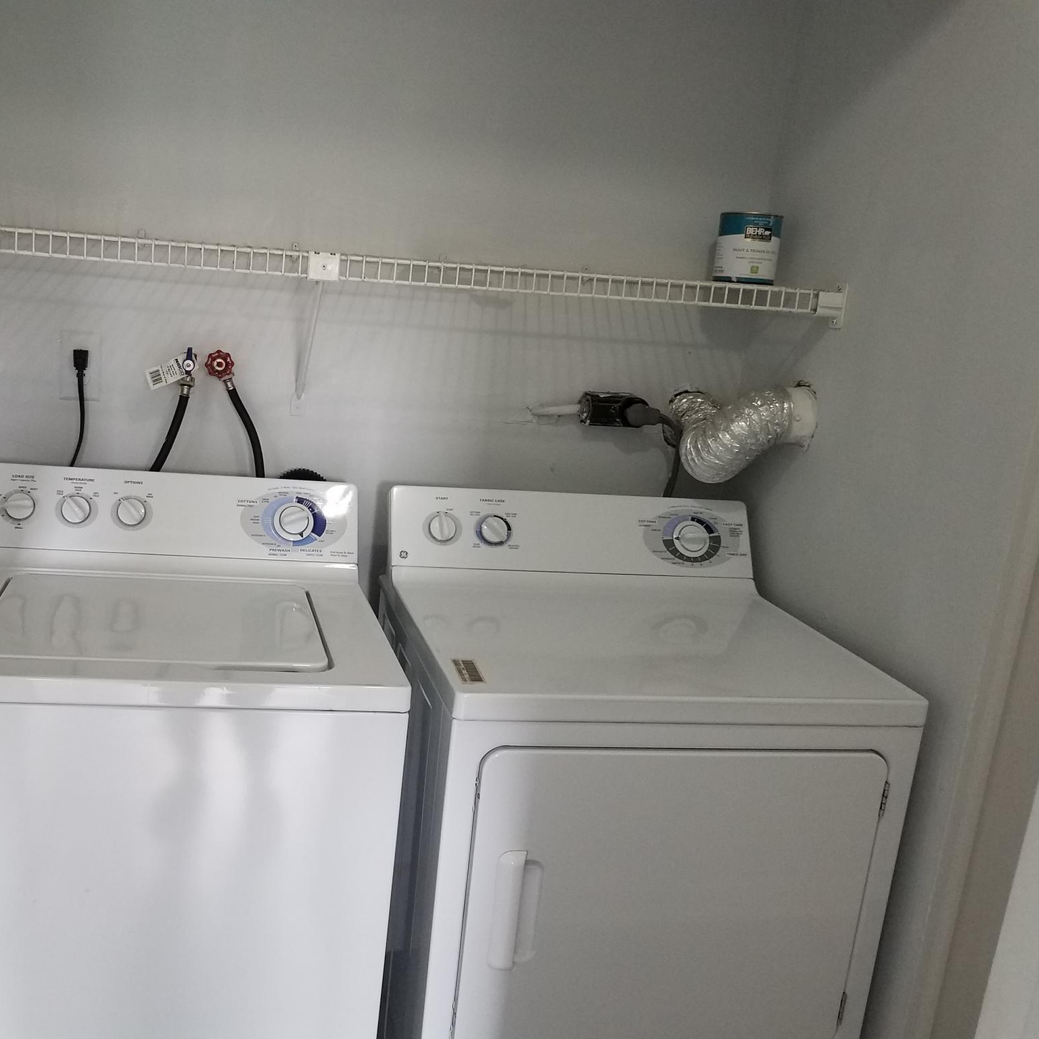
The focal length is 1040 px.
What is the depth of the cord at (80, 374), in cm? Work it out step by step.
Edge pixels: (79, 348), (76, 463)
True size: about 20.7 cm
Size in pixels = sqrt((79 - 76)^2 + (463 - 348)^2) = 115 px
Depth = focal length * true size / size in pixels = 1040 * 20.7 / 115 = 187.2 cm
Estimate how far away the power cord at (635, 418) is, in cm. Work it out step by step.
Edge pixels: (582, 394), (678, 479)
True size: about 25.1 cm
Size in pixels = sqrt((678 - 582)^2 + (479 - 394)^2) = 128 px
Depth = focal length * true size / size in pixels = 1040 * 25.1 / 128 = 203.9 cm
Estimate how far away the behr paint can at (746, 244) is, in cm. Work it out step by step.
Edge pixels: (746, 212), (746, 283)
True size: about 12.3 cm
Size in pixels = 283 - 212 = 71 px
Depth = focal length * true size / size in pixels = 1040 * 12.3 / 71 = 180.2 cm
